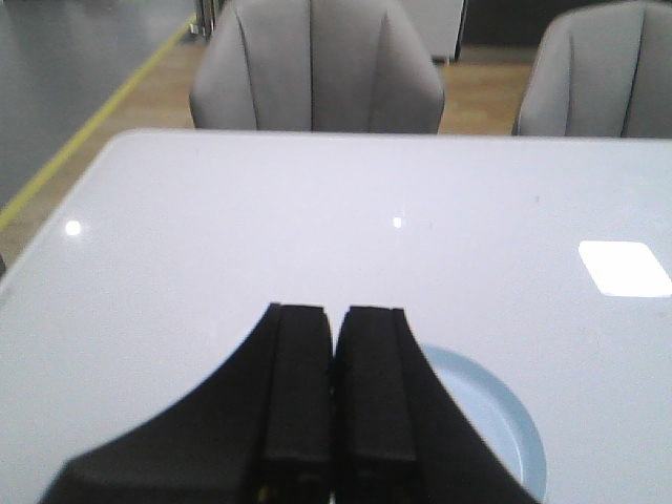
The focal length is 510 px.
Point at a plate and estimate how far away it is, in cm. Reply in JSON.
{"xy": [488, 403], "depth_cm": 44.4}
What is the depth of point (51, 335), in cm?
49.5
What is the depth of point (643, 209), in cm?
68.2
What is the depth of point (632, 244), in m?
0.623
